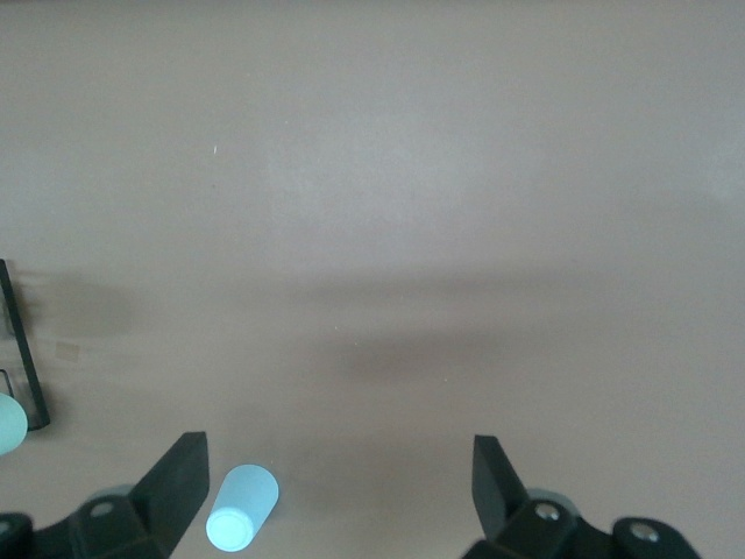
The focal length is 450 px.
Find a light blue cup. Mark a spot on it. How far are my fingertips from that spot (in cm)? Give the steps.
Where the fingertips would meet: pixel (345, 445), depth ≈ 16.4 cm
Light blue cup: pixel (249, 492), depth ≈ 55.5 cm
Forward = object depth - fingertip depth = 55.5 - 16.4 = 39.1 cm
Right of the fingertips ≈ -14.5 cm
Down from the fingertips ≈ 20.2 cm
Total distance = sqrt(forward^2 + right^2 + down^2) = sqrt(39.1^2 + (-14.5)^2 + 20.2^2) = 46.3 cm
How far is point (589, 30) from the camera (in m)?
0.51
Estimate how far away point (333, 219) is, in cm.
55.1
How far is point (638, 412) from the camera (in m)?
0.57
